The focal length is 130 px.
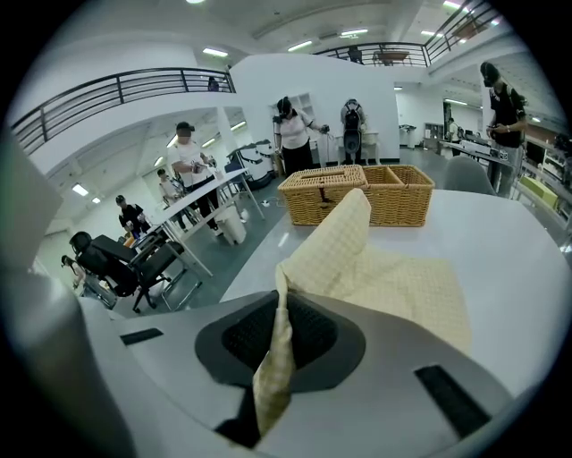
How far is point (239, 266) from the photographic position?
133.6cm

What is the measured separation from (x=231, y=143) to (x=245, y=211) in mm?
2194

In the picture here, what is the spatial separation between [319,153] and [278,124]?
1600 mm

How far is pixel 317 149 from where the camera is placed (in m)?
2.807

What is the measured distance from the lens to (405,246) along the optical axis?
191mm

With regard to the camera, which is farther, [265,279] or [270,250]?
[270,250]

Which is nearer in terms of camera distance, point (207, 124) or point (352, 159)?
point (352, 159)

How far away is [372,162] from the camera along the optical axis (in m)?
2.747

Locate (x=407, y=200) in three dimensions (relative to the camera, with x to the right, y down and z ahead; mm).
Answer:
(220, -45, 195)

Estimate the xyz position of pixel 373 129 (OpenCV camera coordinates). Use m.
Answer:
(2.006, -2.214, 2.393)

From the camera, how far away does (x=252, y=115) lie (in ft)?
10.484

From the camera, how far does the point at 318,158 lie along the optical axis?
2.962 m

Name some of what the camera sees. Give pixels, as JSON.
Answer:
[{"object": "pants", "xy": [403, 281]}]

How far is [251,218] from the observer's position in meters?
2.067

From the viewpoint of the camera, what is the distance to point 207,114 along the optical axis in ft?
9.424

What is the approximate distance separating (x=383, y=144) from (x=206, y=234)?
13.808 feet

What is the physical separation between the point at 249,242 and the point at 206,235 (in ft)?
3.375

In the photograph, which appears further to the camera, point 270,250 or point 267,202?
point 267,202
